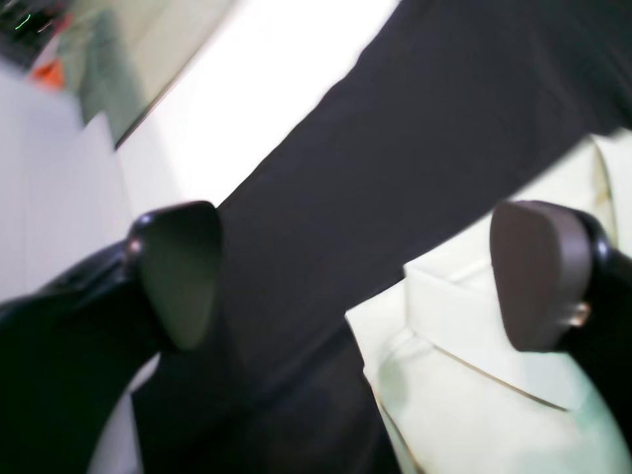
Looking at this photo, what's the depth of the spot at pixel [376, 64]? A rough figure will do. 33 cm.
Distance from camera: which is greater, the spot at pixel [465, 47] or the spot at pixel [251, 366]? The spot at pixel [251, 366].
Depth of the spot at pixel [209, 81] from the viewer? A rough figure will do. 50 cm.
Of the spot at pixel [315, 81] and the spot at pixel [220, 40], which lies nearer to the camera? The spot at pixel [315, 81].
